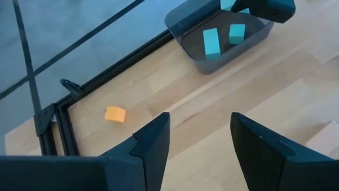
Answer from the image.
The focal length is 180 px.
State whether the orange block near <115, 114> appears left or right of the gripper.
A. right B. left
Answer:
B
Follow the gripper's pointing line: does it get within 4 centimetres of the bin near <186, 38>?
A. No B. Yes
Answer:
B
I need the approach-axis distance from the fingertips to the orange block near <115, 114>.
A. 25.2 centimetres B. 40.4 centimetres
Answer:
A
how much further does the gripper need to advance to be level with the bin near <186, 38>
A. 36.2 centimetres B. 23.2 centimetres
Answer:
A
